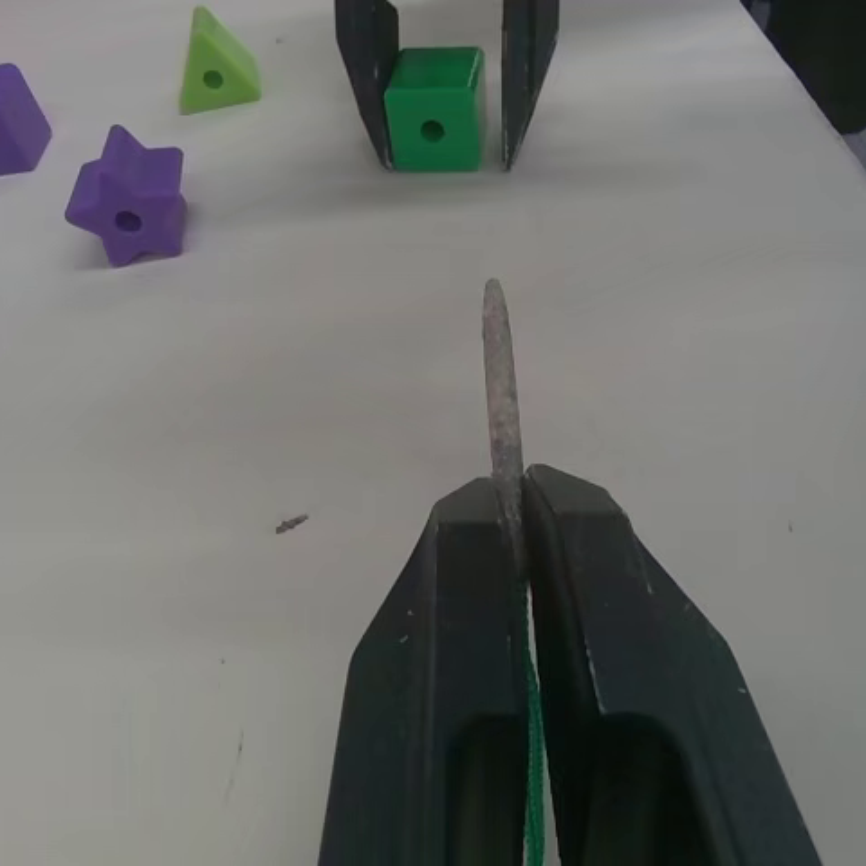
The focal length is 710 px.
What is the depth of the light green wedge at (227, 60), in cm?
28.8
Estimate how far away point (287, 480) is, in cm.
16.1
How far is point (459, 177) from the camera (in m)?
0.234
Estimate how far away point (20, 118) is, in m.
0.261
